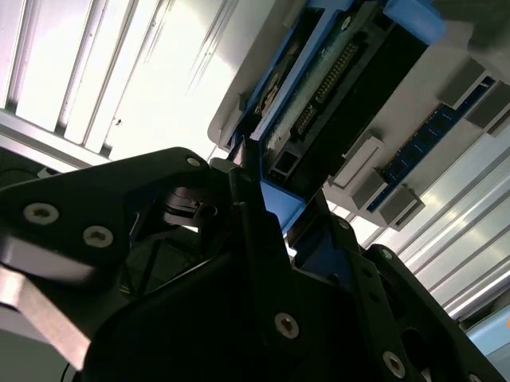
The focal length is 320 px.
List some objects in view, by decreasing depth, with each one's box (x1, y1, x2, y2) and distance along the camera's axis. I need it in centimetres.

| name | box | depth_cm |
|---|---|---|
| light blue plastic part | [466, 306, 510, 356] | 37.8 |
| blue RAM module | [367, 76, 496, 212] | 24.6 |
| light blue plastic part | [261, 180, 306, 234] | 12.2 |
| light blue plastic part | [384, 0, 445, 45] | 9.1 |

